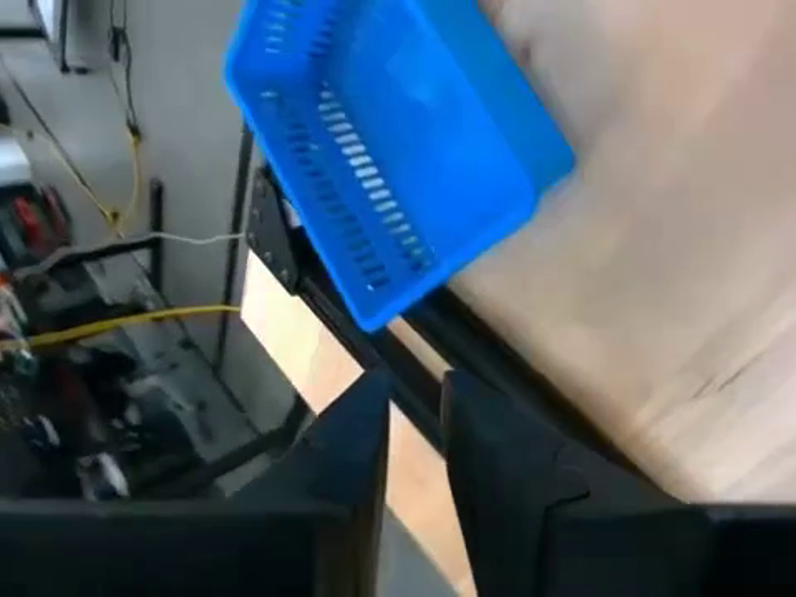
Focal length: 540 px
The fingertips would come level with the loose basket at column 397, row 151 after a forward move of 20.0cm.
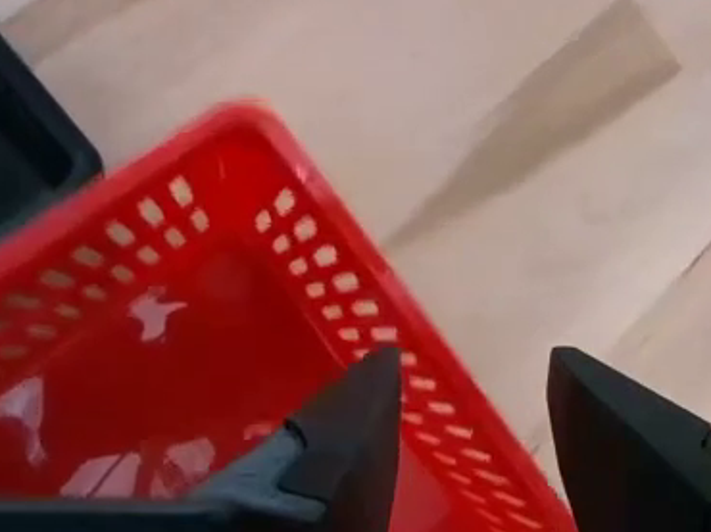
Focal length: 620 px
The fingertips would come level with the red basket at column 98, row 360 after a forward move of 4.3cm.
